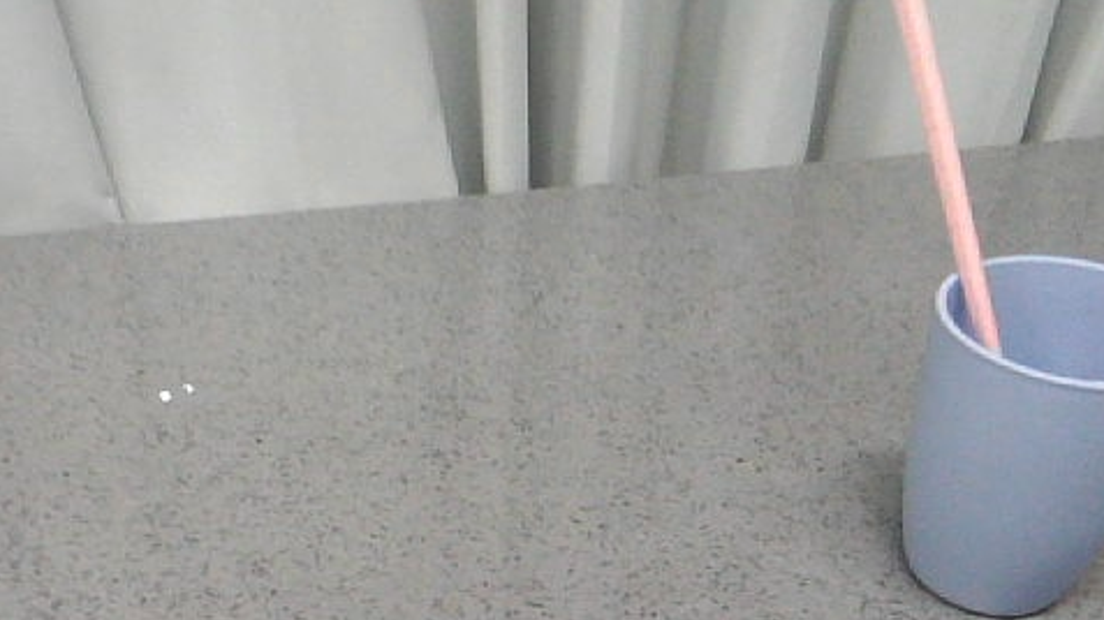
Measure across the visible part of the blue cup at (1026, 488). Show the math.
Physical size ~ 12.1 cm
Endpoints: (1002, 617), (1069, 260)
Size in the image = sqrt((1069 - 1002)**2 + (617 - 260)**2) = 363 px
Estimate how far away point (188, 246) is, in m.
0.639
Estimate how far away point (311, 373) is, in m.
0.535
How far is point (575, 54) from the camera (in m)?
0.665
